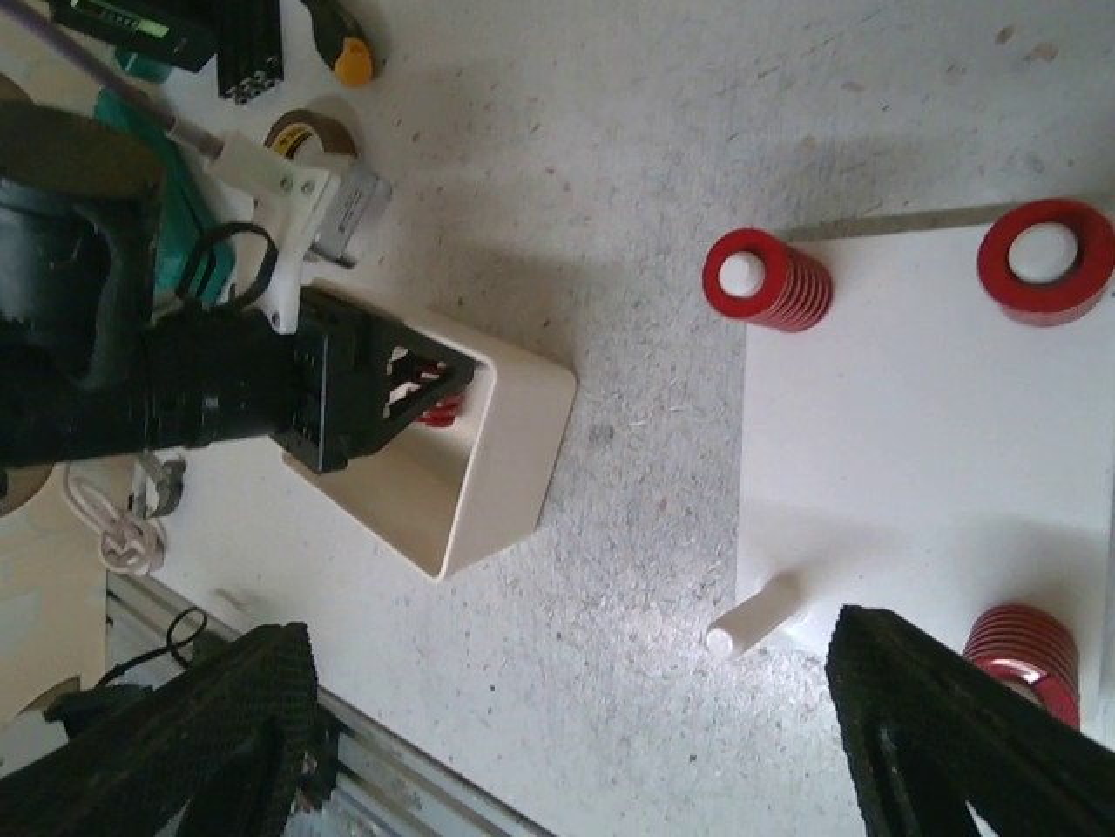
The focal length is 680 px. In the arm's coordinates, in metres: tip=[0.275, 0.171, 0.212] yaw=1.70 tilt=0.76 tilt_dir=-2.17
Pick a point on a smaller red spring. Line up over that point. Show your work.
Smaller red spring: pixel (791, 300)
Spot straight below the gripper: (863, 504)
Offset right in the picture ≈ -0.013 m
Offset up in the picture ≈ 0.071 m
Picture right, in the arm's axes = (cos(yaw), sin(yaw)) = (cos(1.70), sin(1.70)) = (-0.129, 0.992)
Picture up, in the arm's axes = (-sin(yaw), cos(yaw)) = (-0.992, -0.129)
Move = offset right × picture right + offset up × picture up = -0.013 × (-0.129, 0.992) + 0.071 × (-0.992, -0.129) = (-0.069, -0.022) m
Target = tip + move = (0.275, 0.171) + (-0.069, -0.022) = (0.206, 0.149) m
Distance to move = √((-0.069)² + (-0.022)²) = 0.072 m
Lined up already (within 0.02 m)? 0.072 ≥ 0.02, so no
